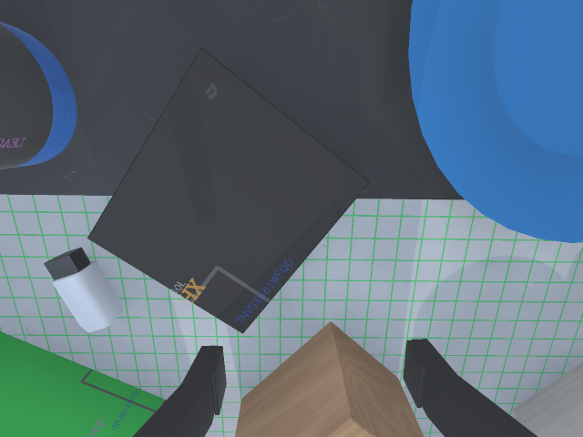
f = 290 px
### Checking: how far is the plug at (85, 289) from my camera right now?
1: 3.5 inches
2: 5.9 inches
2: 5.9 inches

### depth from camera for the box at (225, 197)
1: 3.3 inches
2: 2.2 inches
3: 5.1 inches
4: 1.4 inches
3: 5.1 inches

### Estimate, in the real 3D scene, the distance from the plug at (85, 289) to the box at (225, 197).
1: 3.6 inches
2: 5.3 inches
1: 3.6 inches

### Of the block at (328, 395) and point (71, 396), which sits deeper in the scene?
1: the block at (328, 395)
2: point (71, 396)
2: point (71, 396)

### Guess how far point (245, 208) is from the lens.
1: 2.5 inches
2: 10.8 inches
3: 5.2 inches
3: 5.2 inches

